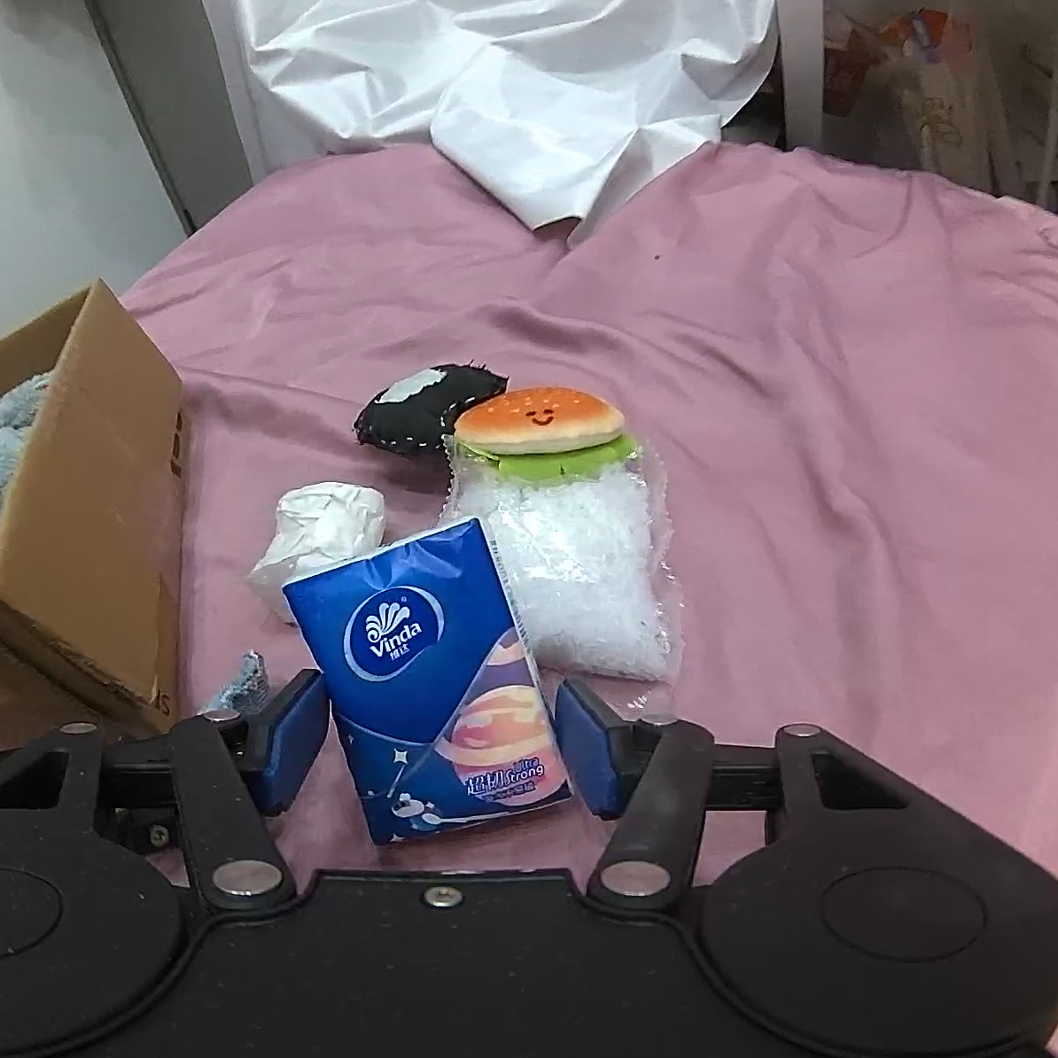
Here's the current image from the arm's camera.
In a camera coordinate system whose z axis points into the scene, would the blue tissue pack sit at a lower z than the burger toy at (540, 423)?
Yes
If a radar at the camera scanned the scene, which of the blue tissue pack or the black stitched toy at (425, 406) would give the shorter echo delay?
The blue tissue pack
